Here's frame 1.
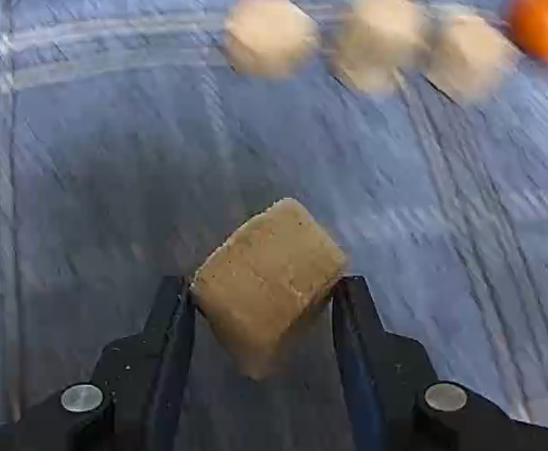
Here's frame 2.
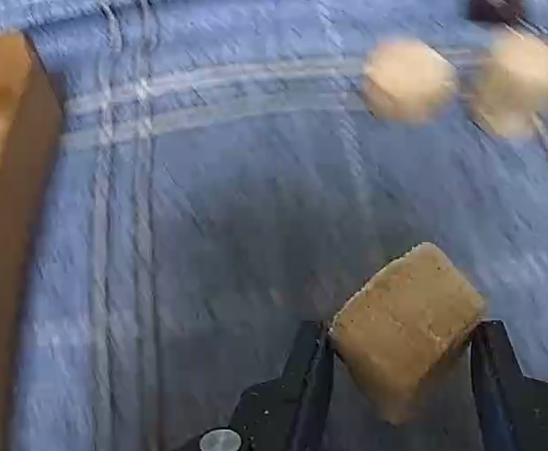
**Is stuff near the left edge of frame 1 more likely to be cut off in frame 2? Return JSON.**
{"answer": "no"}

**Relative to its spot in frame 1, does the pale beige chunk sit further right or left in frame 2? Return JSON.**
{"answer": "right"}

